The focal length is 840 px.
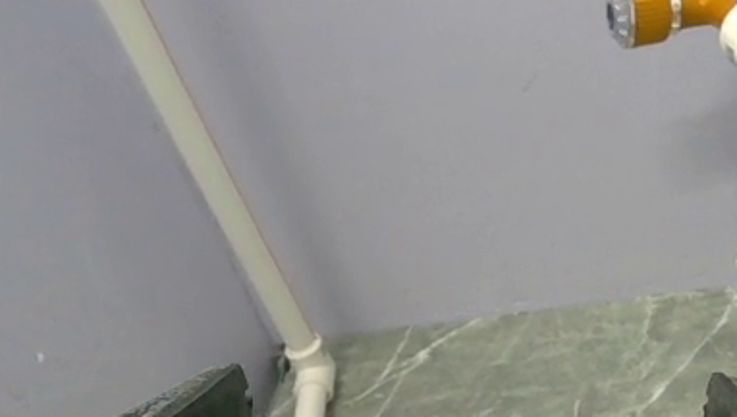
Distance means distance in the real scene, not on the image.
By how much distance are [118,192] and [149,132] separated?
7.4 centimetres

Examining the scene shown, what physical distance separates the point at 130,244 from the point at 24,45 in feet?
0.52

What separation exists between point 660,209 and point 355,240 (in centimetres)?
27.2

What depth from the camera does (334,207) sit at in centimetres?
75.3

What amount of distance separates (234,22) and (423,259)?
0.25 m

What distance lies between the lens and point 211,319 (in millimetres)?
765

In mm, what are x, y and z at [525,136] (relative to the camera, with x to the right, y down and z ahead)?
(128, -58, 669)

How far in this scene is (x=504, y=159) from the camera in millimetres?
685

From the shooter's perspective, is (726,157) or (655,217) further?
(655,217)

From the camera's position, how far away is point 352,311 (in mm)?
811

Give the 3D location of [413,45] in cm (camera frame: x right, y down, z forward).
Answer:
(3.7, -12.3, 65.4)

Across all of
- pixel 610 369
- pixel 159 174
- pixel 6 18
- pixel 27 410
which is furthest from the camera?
pixel 159 174

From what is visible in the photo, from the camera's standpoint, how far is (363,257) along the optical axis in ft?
2.54

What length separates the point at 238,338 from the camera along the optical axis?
0.80 meters

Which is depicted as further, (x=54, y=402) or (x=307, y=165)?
(x=307, y=165)

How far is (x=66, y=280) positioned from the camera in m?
0.61

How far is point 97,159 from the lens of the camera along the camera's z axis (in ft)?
2.18

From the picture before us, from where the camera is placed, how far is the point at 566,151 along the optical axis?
2.184 feet

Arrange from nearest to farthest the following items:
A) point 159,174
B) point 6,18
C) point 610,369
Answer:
1. point 6,18
2. point 610,369
3. point 159,174

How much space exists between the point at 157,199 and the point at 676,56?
1.405 ft

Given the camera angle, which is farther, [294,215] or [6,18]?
[294,215]

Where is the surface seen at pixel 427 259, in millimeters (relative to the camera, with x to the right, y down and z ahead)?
(55, 47, 758)

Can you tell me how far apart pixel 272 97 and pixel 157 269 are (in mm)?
167
